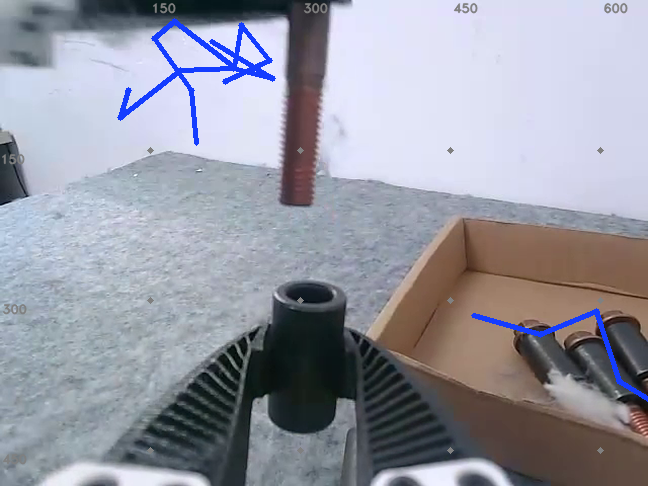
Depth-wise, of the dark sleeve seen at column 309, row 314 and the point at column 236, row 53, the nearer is the dark sleeve seen at column 309, row 314.
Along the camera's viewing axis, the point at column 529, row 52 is 38 cm out.
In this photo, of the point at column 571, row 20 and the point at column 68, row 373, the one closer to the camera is the point at column 68, row 373.
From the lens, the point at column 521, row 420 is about 17 cm away.
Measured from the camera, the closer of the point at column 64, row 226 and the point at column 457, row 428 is the point at column 457, row 428.
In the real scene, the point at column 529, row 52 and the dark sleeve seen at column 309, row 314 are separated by 36 cm, point to point.
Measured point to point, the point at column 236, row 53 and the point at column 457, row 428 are 55 cm apart.
